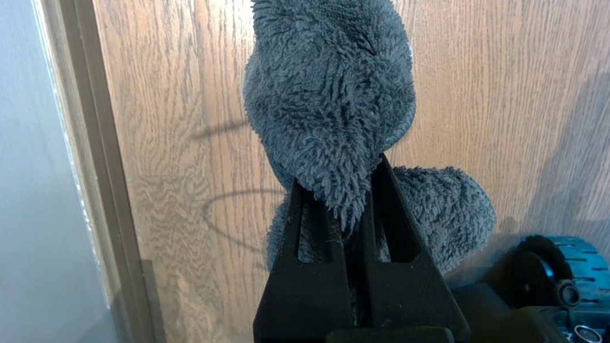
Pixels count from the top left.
1. Guess how far the spot at (186, 192) is from the lens. Use mm. Just the number.
526
2. How much distance separates the camera from the spot at (136, 15) in mm? Just the number.
429
3. Does the gap between the lens and the spot at (560, 336) exceed 490 mm?
No
4. Which is at a greater distance from the camera, the spot at (39, 60) or the spot at (594, 151)?
spot at (594, 151)
